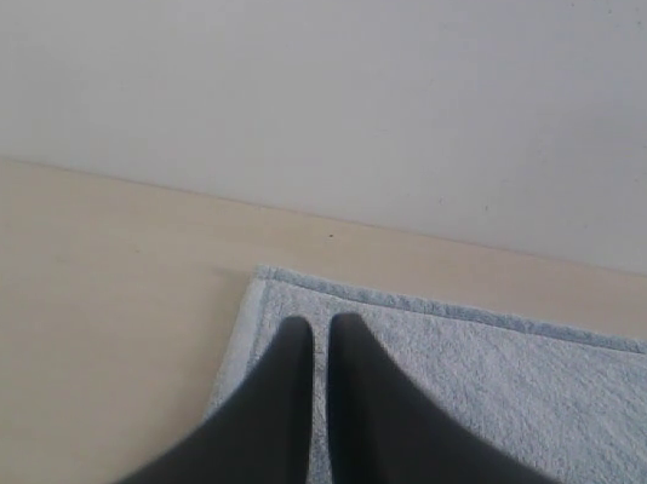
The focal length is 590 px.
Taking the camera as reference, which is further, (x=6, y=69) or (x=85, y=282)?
(x=6, y=69)

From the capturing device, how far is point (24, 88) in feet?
2.187

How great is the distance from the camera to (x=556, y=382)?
0.477m

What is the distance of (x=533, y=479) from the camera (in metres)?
0.061

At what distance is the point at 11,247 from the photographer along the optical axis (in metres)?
0.537

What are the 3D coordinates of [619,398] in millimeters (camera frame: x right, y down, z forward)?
(230, 122, 472)

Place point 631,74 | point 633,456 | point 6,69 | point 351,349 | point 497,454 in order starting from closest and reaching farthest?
point 497,454 → point 351,349 → point 633,456 → point 631,74 → point 6,69

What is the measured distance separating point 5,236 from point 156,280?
15.4cm

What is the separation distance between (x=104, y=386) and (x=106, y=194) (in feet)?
1.055

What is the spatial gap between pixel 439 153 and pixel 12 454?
1.585 feet

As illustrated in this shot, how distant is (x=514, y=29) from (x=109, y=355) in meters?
0.471

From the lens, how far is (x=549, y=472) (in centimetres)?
39.1

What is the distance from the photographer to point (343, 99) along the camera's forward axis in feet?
2.073

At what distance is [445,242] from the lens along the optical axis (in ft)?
2.263

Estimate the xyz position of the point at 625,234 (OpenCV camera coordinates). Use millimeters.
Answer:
(337, -9, 673)

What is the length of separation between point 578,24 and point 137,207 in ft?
1.594

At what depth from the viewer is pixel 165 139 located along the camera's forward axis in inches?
26.65

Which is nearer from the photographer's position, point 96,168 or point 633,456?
point 633,456

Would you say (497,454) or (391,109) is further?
(391,109)

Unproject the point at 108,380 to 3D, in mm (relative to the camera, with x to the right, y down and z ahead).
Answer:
(-145, 93, 405)

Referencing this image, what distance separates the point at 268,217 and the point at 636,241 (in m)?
0.414

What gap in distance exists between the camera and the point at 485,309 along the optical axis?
1.830 ft

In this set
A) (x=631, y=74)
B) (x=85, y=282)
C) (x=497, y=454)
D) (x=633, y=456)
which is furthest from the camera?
(x=631, y=74)
